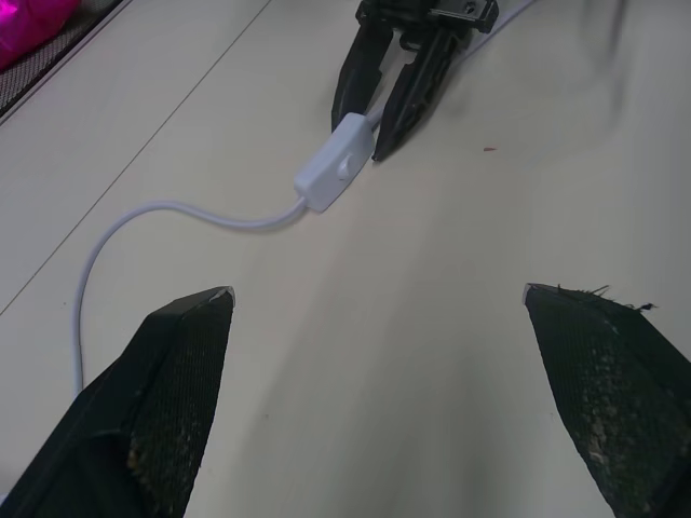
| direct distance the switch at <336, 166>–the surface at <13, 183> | 279 mm |
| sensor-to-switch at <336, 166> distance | 233 mm |
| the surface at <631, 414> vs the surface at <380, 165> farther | the surface at <380, 165> |
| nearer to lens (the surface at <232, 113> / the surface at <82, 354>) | the surface at <82, 354> |
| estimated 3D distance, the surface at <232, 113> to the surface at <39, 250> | 164 mm |
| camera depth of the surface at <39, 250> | 290 mm |
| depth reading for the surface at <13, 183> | 335 mm |
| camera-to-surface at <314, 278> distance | 225 mm |
